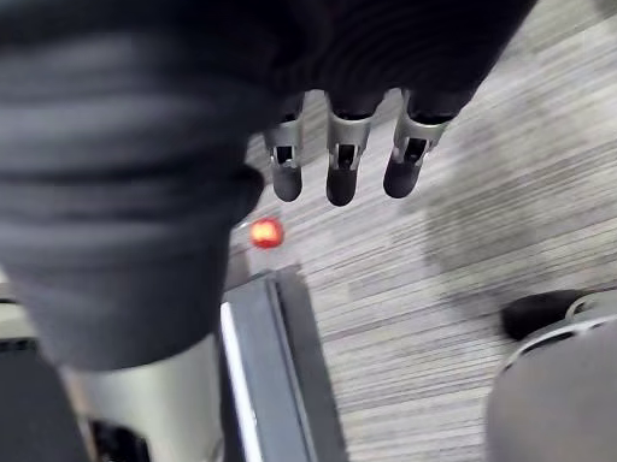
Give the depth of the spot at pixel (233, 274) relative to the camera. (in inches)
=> The camera is 28.1 inches from the spot at pixel (233, 274).
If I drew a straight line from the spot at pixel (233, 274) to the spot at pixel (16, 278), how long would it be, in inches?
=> They're about 26.7 inches apart.
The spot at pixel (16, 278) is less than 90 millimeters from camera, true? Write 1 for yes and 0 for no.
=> 1
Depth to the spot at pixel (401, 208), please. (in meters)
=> The depth is 0.623 meters.
